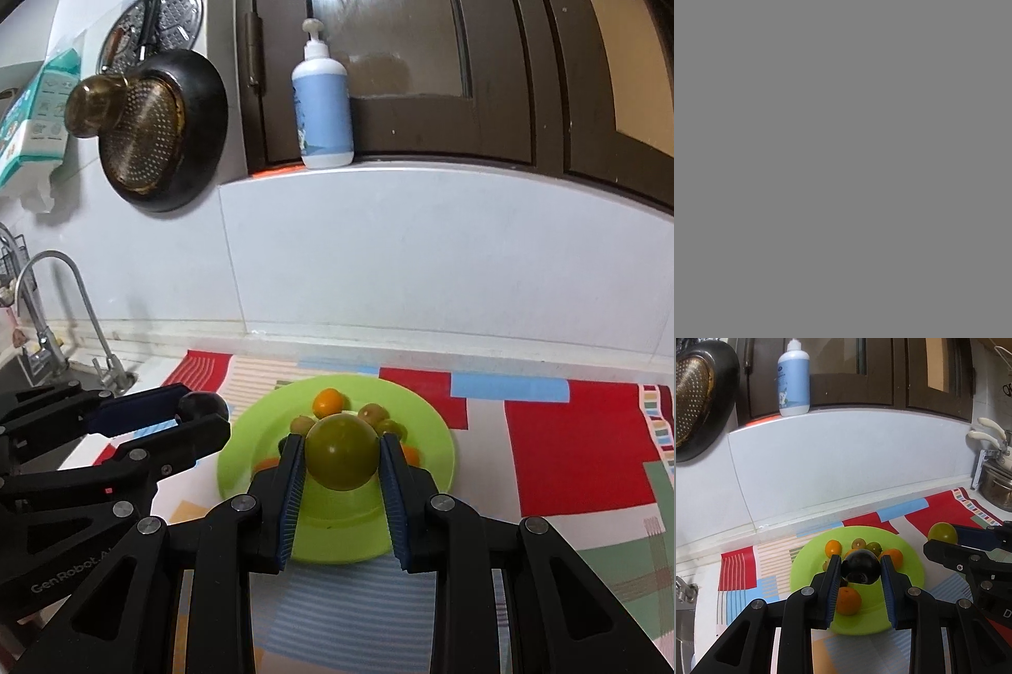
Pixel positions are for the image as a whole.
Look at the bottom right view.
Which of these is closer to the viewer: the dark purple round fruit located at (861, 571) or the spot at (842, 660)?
Going with the dark purple round fruit located at (861, 571).
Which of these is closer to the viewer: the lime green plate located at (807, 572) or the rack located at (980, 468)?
Going with the lime green plate.
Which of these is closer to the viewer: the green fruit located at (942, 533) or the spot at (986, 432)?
Going with the green fruit located at (942, 533).
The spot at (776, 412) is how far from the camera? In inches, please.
11.3 inches or so.
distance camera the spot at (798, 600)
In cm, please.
Estimated at 6.7 centimeters.
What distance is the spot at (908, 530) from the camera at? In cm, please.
Estimated at 35.1 centimeters.
